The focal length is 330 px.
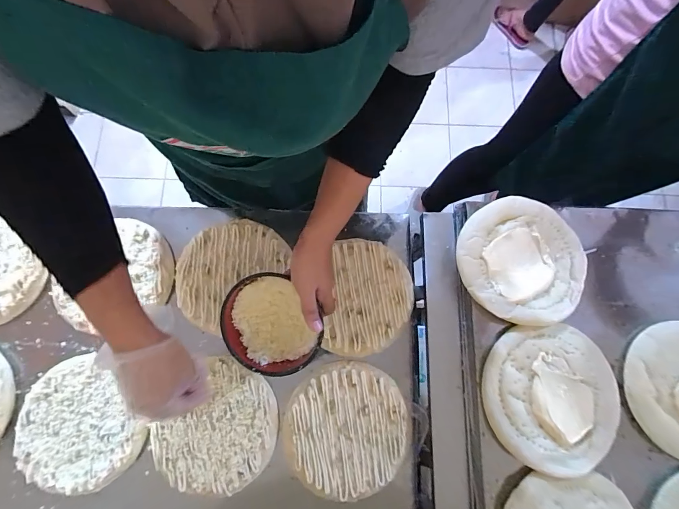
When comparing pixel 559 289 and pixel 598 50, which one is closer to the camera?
pixel 559 289

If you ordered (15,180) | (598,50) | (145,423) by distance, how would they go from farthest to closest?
(598,50)
(145,423)
(15,180)

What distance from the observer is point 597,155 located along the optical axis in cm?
66.3

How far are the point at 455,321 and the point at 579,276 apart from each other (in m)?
0.203

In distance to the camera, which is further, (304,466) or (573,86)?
(573,86)

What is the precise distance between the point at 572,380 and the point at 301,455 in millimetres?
418

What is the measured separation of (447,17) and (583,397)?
1.725ft

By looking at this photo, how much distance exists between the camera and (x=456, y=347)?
0.533 metres

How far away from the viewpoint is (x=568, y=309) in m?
0.503

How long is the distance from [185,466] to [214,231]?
0.373 metres

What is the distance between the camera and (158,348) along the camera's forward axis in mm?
358

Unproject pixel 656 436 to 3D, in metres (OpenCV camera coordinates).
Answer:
(0.468, 0.269, 0.488)

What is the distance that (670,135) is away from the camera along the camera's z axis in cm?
53.8

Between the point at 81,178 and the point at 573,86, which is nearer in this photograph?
the point at 81,178

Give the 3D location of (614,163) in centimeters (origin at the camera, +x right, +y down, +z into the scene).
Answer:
(53.6, -17.9, 64.6)

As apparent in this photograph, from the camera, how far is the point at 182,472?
50.1 centimetres

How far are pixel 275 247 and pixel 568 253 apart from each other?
0.481 m

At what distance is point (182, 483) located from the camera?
1.626ft

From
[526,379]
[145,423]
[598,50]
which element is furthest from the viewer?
[598,50]

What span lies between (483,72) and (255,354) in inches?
70.92

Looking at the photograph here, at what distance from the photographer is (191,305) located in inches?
22.20

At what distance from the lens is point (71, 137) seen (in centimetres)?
33.2

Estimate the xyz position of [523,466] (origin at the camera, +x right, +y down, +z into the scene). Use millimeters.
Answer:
(250, 288, 450)
